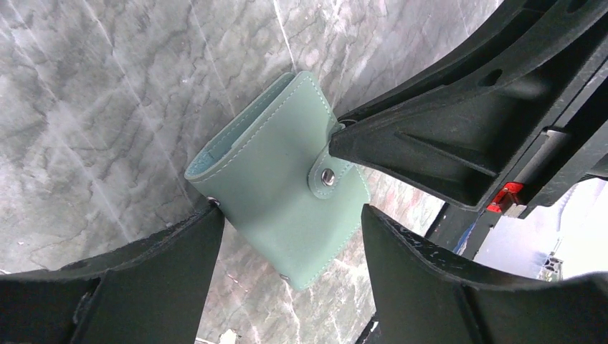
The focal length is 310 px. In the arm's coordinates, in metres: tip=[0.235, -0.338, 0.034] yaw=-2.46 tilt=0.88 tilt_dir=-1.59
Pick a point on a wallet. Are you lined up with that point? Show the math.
Wallet: at (290, 193)
Going straight down, the gripper lands at: (283, 206)
Gap right in the image ≈ 0.004 m
Gap up in the image ≈ 0.006 m
Image right, in the arm's axes = (cos(yaw), sin(yaw)) = (cos(-2.46), sin(-2.46)) = (-0.777, -0.630)
Image up, in the arm's axes = (-sin(yaw), cos(yaw)) = (0.630, -0.777)
Move = gap right · image right + gap up · image up = 0.004 · (-0.777, -0.630) + 0.006 · (0.630, -0.777) = (0.001, -0.007) m
Target = tip + move = (0.235, -0.338) + (0.001, -0.007) = (0.236, -0.345) m
Length of the move = √(0.001² + (-0.007)²) = 0.007 m
Lined up (within 0.02 m)? 0.007 < 0.02, so yes
